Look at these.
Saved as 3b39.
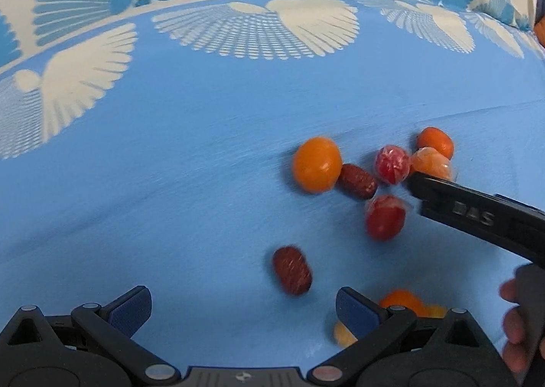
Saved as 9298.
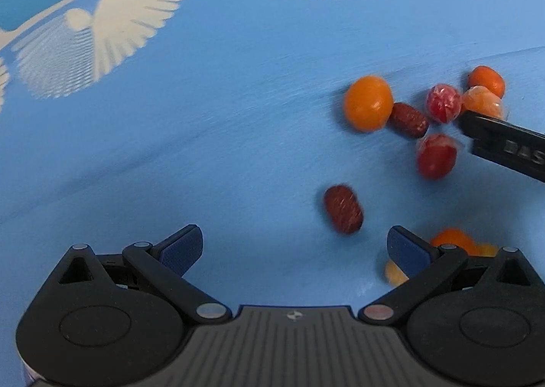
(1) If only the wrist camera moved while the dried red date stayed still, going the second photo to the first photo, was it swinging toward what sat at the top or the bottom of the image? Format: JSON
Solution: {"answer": "the top"}
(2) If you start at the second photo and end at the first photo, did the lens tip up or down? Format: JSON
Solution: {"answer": "up"}
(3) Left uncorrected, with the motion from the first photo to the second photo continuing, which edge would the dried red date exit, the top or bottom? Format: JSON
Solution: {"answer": "top"}
